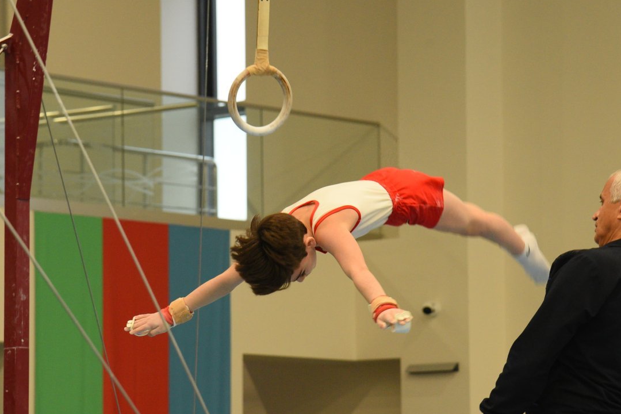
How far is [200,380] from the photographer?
15.8 metres

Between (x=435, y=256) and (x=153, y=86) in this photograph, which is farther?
(x=153, y=86)

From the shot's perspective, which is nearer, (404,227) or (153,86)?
(404,227)

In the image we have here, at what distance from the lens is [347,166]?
1714 centimetres

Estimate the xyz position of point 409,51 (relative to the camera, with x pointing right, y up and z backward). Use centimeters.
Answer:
(80, 125, -1781)

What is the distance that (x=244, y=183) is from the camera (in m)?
15.8

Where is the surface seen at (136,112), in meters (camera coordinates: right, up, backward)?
(-1.14, 0.62, -14.53)

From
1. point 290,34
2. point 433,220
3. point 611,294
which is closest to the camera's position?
point 611,294

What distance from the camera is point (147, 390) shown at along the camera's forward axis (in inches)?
595

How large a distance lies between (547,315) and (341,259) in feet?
6.30

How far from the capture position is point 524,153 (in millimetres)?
17186

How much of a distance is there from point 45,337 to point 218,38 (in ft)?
29.1

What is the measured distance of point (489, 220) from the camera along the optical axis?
8679 millimetres

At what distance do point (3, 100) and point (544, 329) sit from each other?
28.9 ft

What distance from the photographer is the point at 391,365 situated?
18.5m

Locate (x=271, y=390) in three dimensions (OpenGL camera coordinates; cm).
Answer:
(-35, -162, -1964)

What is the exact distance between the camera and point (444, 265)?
17.0m

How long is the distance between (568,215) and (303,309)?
220 cm

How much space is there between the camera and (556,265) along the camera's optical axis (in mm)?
5368

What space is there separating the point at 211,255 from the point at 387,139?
2781 millimetres

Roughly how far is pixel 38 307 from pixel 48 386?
510 millimetres

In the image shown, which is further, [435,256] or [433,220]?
[435,256]

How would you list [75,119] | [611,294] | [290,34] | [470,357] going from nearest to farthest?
[611,294], [75,119], [470,357], [290,34]
